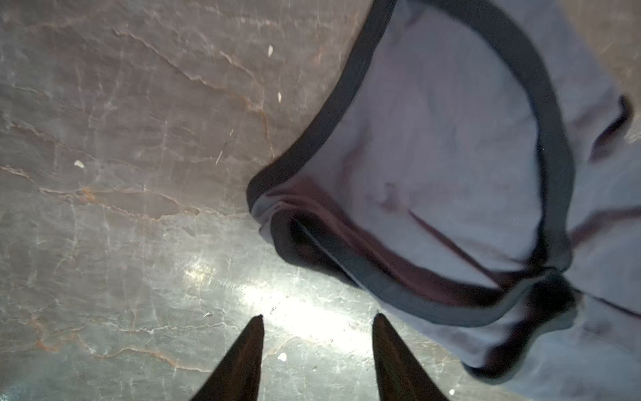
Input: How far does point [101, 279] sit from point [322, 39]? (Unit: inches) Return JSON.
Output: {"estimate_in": 8.6}
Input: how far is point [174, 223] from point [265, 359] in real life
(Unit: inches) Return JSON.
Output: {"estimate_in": 4.6}
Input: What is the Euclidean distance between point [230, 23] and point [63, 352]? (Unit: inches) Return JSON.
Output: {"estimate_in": 9.5}
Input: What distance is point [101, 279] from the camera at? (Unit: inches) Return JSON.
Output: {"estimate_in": 6.1}
